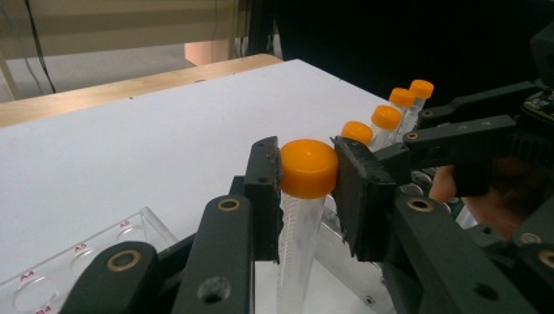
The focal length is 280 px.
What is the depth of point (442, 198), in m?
0.169
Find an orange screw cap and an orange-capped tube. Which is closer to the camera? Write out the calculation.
Orange screw cap: at (386, 117), depth ~ 21.9 cm
Orange-capped tube: at (309, 156), depth ~ 8.8 cm
Depths: 8.8 < 21.9
Closer to the camera: orange-capped tube
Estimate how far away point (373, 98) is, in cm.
56.1
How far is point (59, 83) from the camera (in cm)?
170.5
